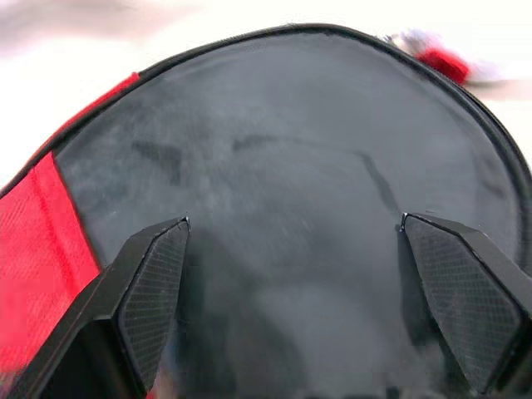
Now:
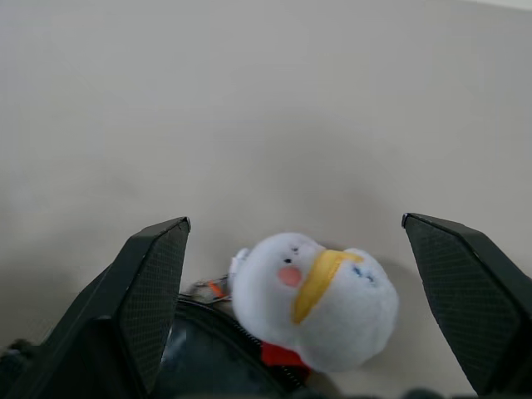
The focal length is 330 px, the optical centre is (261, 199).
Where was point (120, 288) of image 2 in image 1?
on the gripper
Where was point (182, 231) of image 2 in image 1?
on the gripper
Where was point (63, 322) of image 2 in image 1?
on the gripper
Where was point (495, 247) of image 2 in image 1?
on the gripper
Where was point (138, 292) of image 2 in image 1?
on the gripper
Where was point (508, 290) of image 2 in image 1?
on the gripper
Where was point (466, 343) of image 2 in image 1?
on the gripper
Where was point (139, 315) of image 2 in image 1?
on the gripper
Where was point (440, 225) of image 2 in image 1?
on the gripper
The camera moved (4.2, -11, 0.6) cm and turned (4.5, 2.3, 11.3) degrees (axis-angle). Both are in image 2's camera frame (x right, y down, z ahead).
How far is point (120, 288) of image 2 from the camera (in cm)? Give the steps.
In image 1: it moves with the camera, so can't triangulate
Depth ≈ 6.3 cm
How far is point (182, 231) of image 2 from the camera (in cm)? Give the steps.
In image 1: it moves with the camera, so can't triangulate
Depth ≈ 10.8 cm
